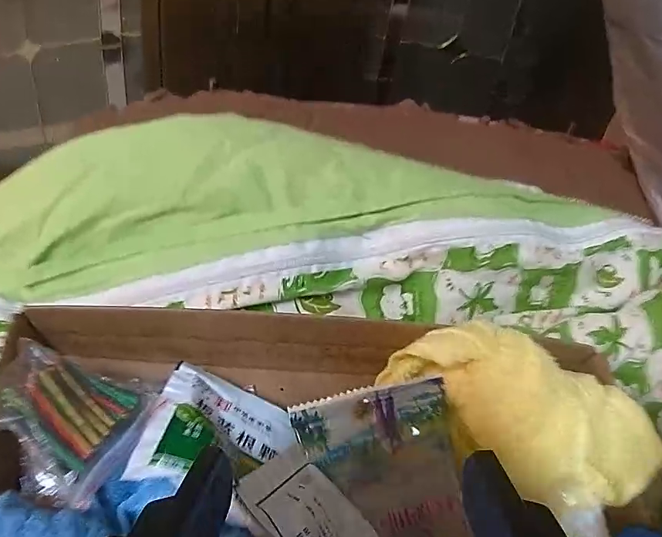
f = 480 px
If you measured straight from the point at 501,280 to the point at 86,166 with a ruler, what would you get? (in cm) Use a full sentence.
Taking depth into account, the point at 501,280 and the point at 86,166 are 26.2 cm apart.
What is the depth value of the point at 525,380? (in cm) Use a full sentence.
From where the picture was taken, the point at 525,380 is about 18.2 cm away.
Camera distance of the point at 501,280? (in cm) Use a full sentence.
In this image, the depth of the point at 501,280 is roughly 26.5 cm.
